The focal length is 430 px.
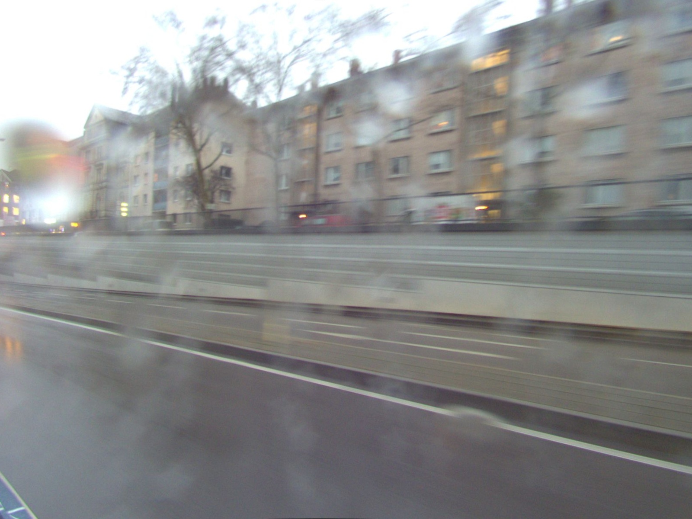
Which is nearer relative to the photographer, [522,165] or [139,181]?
[522,165]

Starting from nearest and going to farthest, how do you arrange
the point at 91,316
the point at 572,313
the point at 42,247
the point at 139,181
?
the point at 91,316 < the point at 572,313 < the point at 42,247 < the point at 139,181

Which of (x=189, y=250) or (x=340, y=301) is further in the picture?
(x=189, y=250)

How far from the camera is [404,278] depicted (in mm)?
15406

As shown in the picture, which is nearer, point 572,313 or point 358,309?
point 572,313

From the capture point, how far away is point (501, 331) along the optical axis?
43.2 ft

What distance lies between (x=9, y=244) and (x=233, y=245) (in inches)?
1734

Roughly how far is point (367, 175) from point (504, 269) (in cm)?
2223

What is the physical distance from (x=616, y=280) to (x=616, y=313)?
2.68 feet

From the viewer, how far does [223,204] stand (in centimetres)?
5205

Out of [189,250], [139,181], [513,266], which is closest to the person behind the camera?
[513,266]

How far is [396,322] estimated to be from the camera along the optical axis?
15.5 metres

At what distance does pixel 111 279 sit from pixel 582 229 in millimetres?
30310

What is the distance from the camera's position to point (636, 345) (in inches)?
438

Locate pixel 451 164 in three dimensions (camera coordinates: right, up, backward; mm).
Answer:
(7100, 6231, -29554)

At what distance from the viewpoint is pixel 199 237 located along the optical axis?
2363 centimetres

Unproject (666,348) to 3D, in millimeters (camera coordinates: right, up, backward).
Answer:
(7655, -2079, -10763)

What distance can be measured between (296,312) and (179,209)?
3925 centimetres

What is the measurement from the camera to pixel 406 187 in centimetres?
3153

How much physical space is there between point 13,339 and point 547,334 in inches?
510

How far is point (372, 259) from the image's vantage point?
1634cm

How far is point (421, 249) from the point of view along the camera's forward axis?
49.3 feet

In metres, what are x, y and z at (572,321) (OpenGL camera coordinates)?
(6.20, -1.66, -12.21)
